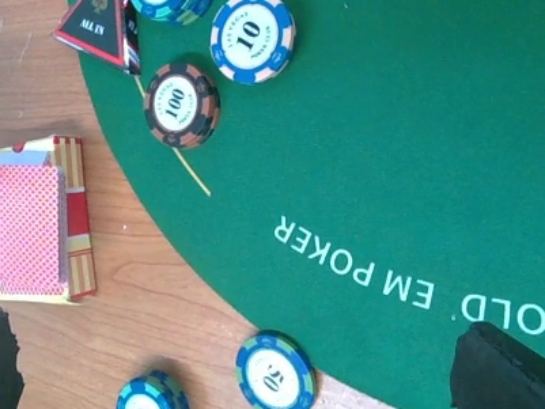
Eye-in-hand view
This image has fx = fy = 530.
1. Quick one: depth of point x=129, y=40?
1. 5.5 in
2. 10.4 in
2
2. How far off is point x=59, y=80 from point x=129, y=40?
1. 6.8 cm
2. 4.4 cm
1
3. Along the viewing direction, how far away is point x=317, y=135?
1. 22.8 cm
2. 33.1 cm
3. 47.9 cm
1
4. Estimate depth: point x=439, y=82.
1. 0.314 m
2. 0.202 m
2
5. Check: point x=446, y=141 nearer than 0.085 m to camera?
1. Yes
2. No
2
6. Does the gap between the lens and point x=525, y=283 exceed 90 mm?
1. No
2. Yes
2
